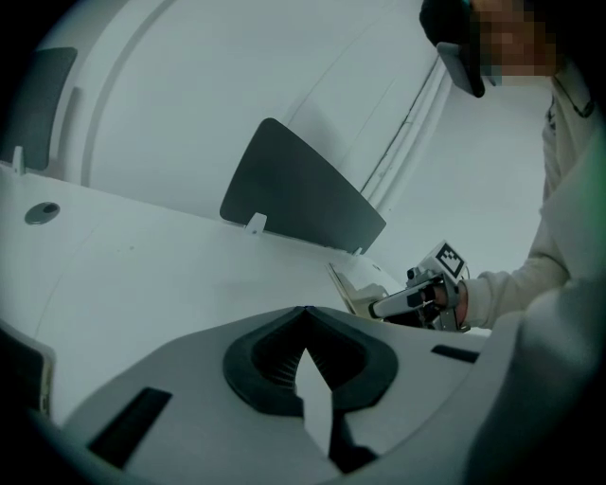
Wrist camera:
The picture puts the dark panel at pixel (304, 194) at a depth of 36.7 cm.
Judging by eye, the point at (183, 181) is 26.4 cm from the camera.
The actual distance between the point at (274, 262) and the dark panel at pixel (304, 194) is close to 19.3 cm.
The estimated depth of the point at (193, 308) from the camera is 13.4 cm.
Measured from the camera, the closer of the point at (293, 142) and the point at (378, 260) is the point at (293, 142).
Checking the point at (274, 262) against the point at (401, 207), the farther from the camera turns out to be the point at (401, 207).
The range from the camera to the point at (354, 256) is 71.4 cm.
